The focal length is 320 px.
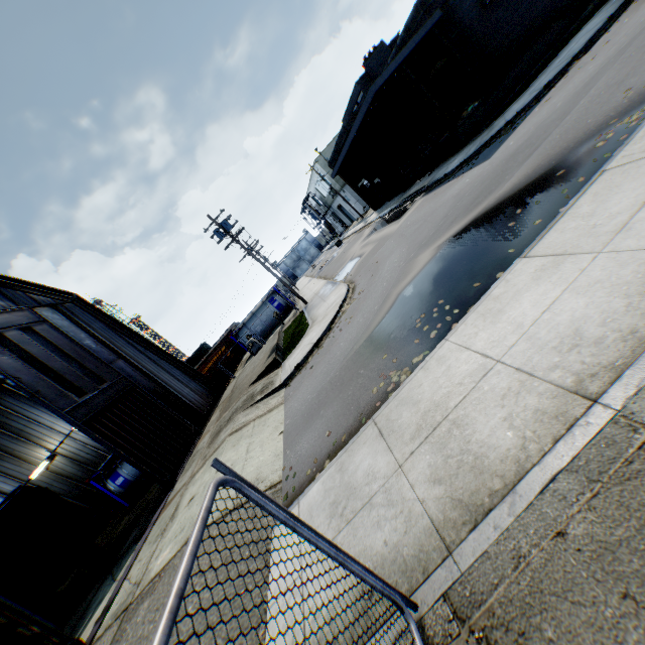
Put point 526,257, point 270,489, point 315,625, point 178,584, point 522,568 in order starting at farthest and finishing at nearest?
point 270,489, point 526,257, point 315,625, point 522,568, point 178,584

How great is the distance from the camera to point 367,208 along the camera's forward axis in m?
45.7

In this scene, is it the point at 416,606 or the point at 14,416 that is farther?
the point at 14,416

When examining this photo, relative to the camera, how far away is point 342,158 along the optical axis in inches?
1075

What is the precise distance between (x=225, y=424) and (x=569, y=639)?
13.3 m

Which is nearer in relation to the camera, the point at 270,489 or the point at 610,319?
the point at 610,319

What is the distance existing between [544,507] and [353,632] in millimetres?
2188

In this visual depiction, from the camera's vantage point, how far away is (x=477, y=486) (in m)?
3.15

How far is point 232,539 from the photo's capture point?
6.30 m

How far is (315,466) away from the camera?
6453mm

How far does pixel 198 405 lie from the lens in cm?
2000

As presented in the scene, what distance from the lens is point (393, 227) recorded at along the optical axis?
1956 cm

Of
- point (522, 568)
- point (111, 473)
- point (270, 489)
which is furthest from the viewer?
point (111, 473)

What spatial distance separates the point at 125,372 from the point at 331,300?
1174 cm

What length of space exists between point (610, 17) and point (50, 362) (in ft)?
86.8

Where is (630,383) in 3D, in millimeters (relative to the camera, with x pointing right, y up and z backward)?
(2581, -511, -2703)

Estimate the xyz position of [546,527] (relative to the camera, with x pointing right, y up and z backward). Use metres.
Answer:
(1.71, -1.57, -2.46)

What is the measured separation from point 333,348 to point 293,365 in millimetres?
2860

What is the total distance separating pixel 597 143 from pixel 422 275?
447 centimetres

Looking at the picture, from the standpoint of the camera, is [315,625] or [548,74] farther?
[548,74]

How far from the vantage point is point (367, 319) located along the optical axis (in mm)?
10586

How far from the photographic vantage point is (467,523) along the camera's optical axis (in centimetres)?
297

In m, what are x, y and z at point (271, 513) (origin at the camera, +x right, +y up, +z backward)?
(-0.38, -1.44, -2.43)
